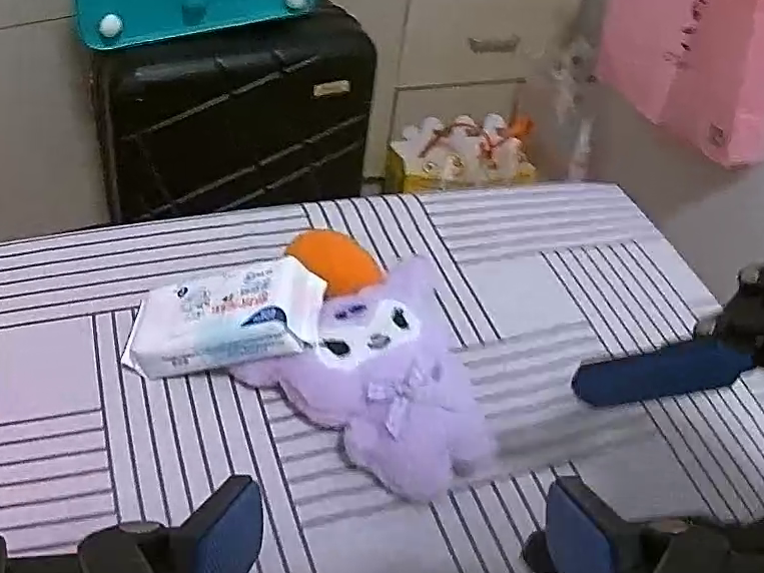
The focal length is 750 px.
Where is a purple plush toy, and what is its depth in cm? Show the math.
Position in the image: (386, 374)
Edge pixels: (323, 307), (448, 487)
Apparent span = √((448 − 323)² + (487 − 307)²) = 219 px
Real span ≈ 9.6 cm
Distance = focal length × real span ÷ apparent span = 750 × 9.6 ÷ 219 = 32.9 cm
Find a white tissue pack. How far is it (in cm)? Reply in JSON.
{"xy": [263, 311], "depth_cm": 30.6}
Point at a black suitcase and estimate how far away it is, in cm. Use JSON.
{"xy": [240, 116], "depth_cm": 87.8}
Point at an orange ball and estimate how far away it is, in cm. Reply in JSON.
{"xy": [335, 256], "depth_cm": 35.2}
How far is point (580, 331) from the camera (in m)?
0.395
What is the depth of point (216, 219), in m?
0.415
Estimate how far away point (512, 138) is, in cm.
125.7
